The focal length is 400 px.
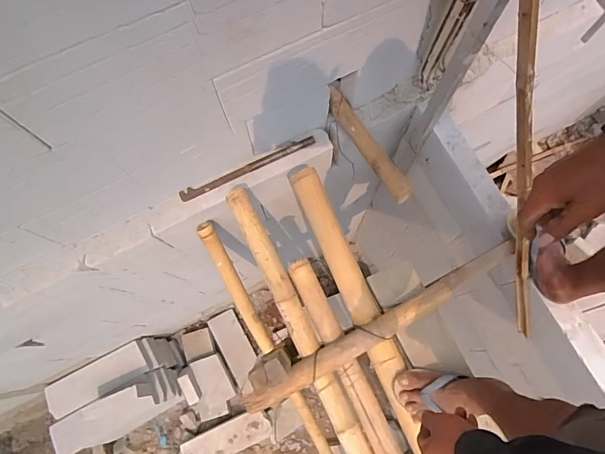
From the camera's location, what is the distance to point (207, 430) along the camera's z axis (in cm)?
247.6

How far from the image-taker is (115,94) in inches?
28.48

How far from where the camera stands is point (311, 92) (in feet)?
3.439

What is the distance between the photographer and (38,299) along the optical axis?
114.1 centimetres

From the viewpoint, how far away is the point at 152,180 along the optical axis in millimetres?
1008

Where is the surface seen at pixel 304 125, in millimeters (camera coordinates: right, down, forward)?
(5, -296, 1173)

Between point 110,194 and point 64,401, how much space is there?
166.5 cm

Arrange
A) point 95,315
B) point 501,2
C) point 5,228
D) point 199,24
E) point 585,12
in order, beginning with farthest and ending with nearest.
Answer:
point 95,315
point 585,12
point 5,228
point 501,2
point 199,24

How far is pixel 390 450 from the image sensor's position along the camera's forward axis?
89.7cm

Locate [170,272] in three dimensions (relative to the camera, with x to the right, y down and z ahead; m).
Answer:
(-0.499, 0.171, 1.516)

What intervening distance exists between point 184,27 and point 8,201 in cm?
53.6

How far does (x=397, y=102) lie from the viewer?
1.225 meters

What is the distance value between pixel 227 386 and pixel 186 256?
155.1cm

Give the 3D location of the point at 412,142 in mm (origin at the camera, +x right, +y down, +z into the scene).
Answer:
(369, -286, 1349)

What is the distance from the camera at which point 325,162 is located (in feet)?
4.323

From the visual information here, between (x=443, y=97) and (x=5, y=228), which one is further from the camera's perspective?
(x=443, y=97)

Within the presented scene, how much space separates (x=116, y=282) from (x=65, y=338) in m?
0.469

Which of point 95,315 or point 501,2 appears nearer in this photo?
point 501,2

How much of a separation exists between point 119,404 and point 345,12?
2.198 metres

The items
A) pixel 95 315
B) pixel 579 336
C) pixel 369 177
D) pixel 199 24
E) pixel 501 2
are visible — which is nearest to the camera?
pixel 199 24

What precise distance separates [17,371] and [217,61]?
1622mm

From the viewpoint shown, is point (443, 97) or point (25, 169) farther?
point (443, 97)

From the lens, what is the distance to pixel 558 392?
126.5 cm
